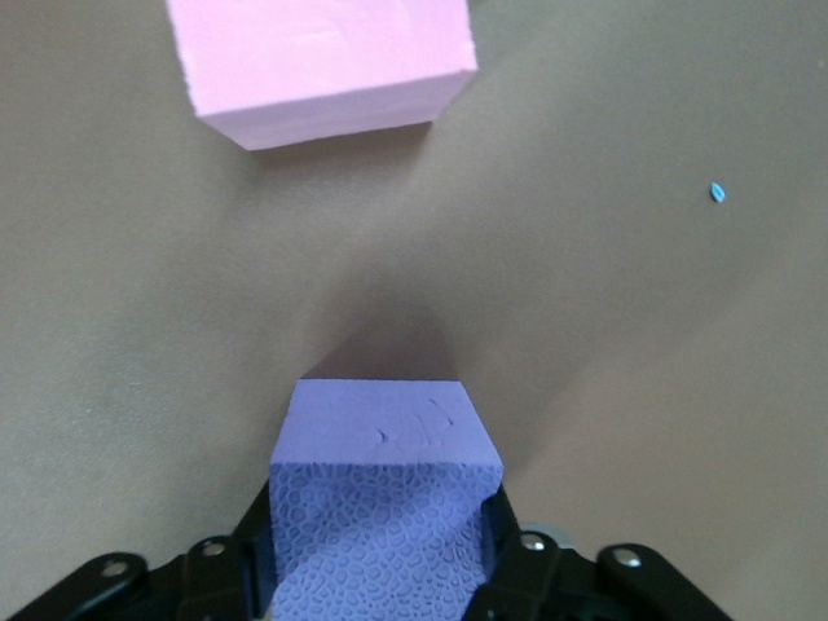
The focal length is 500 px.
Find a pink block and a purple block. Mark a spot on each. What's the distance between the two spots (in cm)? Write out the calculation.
Pink block: pixel (280, 71), depth ≈ 10.6 cm
Purple block: pixel (386, 466), depth ≈ 12.9 cm
Difference in the image plane ≈ 9.4 cm
Depth difference = 12.9 - 10.6 = 2.3 cm
Straight-line distance = √(difference in the image plane² + depth difference²) = √(9.4² + 2.3²) = 9.7 cm
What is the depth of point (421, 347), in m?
0.18
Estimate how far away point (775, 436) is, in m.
0.21
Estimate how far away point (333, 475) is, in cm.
12.8
